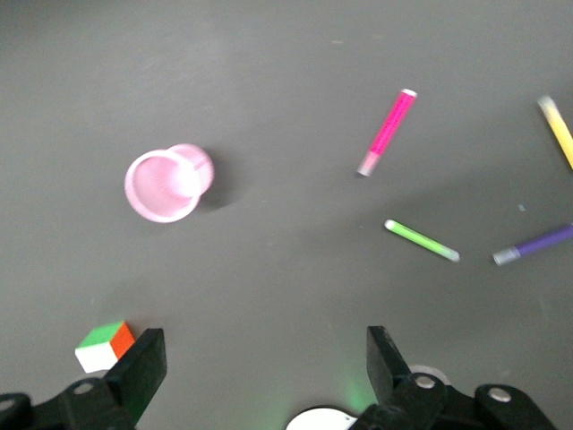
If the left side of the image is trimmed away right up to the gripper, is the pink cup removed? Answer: Yes.
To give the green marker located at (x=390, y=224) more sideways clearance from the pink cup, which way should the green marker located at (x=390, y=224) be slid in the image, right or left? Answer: Right.
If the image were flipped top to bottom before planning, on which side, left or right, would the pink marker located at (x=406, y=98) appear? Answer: Right.
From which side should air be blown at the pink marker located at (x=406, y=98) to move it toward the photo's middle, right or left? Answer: Right.
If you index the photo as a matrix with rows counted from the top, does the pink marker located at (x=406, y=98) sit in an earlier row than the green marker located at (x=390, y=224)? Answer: Yes.
